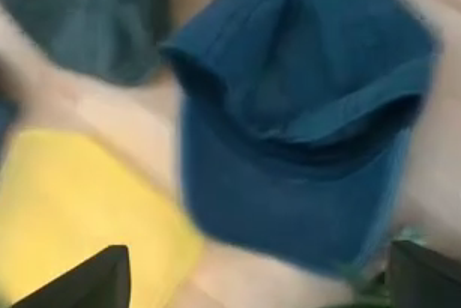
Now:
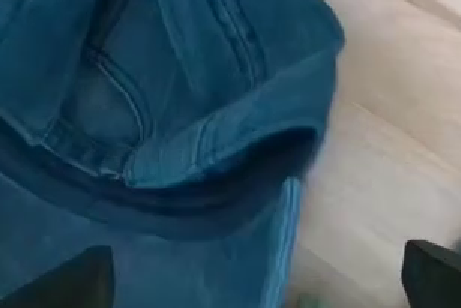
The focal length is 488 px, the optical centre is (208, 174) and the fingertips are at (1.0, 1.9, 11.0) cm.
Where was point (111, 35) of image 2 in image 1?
[284, 47]
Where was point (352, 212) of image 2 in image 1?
[439, 168]
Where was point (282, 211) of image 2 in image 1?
[395, 150]
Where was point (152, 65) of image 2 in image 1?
[309, 66]
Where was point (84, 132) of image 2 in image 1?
[258, 110]
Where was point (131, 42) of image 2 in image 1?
[296, 52]
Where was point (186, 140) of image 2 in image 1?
[333, 111]
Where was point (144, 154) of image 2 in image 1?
[300, 121]
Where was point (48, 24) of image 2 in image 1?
[254, 38]
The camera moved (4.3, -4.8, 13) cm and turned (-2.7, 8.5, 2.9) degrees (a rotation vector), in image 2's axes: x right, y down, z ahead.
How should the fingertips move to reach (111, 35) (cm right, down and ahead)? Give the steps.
In image 1: (284, 47)
Lens distortion: small
Without the rotation = (284, 47) rotated by (2.7, -8.5, -2.9) degrees = (204, 22)
Parallax in x = 204 - 111 = 93 px
Pixels from centre = 204 - 208 = -4 px
Depth = (focal length × move right - pixels from centre × move ahead) / parallax = (488 × 4.3 - (-4) × 13) / 93 = (2098.4 - (-52)) / 93 = 2150.4 / 93 = 23.1 cm
Right of the camera = (x - centre x) × depth / focal length = (111 - 208) × 23.1 / 488 = -4.6 cm
Down from the camera = (y - centre y) × depth / focal length = (35 - 174) × 23.1 / 488 = -6.6 cm
From the fingertips = (right, down, depth) - fingertips = (-4.6, -6.6, 23.1) - (1.0, 1.9, 11.0) = (-5.6, -8.5, 12.1) cm
If I closed now, would that point be between the fingertips? no
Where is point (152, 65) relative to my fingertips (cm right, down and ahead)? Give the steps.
In image 1: (309, 66)
Lens distortion: small
Without the rotation = (309, 66) rotated by (2.7, -8.5, -2.9) degrees = (230, 41)
Parallax in x = 230 - 152 = 78 px
Pixels from centre = 230 - 208 = 22 px
Depth = (focal length × move right - pixels from centre × move ahead) / parallax = (488 × 4.3 - 22 × 13) / 78 = (2098.4 - 286) / 78 = 1812.4 / 78 = 23.2 cm
Right of the camera = (x - centre x) × depth / focal length = (152 - 208) × 23.2 / 488 = -2.7 cm
Down from the camera = (y - centre y) × depth / focal length = (65 - 174) × 23.2 / 488 = -5.2 cm
From the fingertips = (right, down, depth) - fingertips = (-2.7, -5.2, 23.2) - (1.0, 1.9, 11.0) = (-3.7, -7.1, 12.2) cm
If I closed now, would that point be between the fingertips? no
